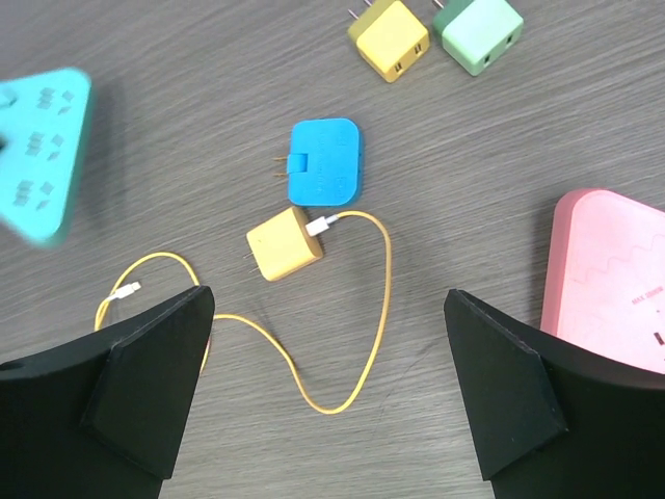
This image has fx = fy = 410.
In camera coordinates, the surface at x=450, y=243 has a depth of 0.28 meters.
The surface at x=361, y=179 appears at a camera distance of 0.30 meters.
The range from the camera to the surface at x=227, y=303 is 0.34 meters.
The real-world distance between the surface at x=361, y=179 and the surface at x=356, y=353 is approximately 0.13 meters.
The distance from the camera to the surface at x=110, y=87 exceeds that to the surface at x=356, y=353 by 0.09 meters.
